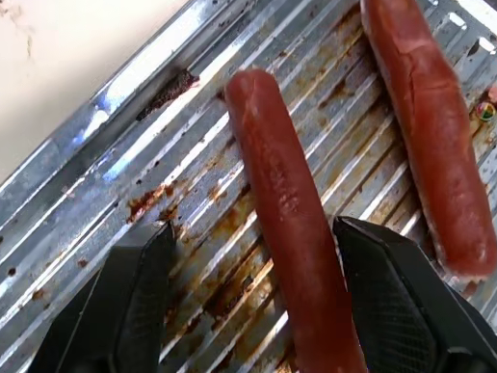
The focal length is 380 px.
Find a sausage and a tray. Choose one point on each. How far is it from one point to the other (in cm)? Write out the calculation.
Sausage: pixel (292, 249), depth ≈ 9.8 cm
Tray: pixel (51, 210), depth ≈ 10.4 cm
Offset in the image plane ≈ 6.6 cm
Depth offset = 10.4 - 9.8 = 0.6 cm
Straight-line distance = sqrt(offset in the image plane^2 + depth offset^2) = sqrt(6.6^2 + 0.6^2) = 6.6 cm
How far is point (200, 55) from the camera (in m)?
0.116
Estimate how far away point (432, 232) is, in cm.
10.9
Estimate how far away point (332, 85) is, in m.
0.122
